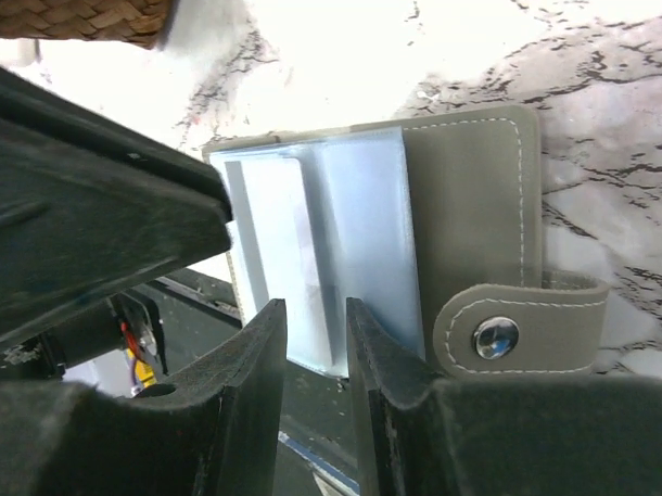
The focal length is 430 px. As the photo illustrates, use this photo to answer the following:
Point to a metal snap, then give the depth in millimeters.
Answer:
(496, 338), 101 millimeters

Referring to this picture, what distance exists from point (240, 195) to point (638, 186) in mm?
137

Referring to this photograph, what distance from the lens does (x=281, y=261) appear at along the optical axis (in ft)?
0.564

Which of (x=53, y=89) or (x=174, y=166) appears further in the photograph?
(x=53, y=89)

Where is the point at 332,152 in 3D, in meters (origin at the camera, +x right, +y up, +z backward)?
(0.001, 0.031, -0.138)

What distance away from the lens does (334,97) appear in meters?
0.146

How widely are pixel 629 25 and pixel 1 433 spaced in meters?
0.115

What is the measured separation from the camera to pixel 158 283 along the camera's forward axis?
1.160 ft

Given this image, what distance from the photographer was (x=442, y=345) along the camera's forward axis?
0.107 metres

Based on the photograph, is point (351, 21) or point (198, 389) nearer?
point (198, 389)

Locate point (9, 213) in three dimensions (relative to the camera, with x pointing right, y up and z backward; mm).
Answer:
(-58, 6, -77)

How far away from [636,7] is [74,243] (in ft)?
0.394

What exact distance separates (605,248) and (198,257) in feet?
0.308

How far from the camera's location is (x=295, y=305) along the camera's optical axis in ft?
0.569

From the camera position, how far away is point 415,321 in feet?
0.421

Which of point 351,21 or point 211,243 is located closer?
point 211,243

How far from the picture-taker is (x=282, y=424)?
25.0 cm

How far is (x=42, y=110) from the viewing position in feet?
0.266

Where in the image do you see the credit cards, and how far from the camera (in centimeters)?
[271,239], 17.2 centimeters
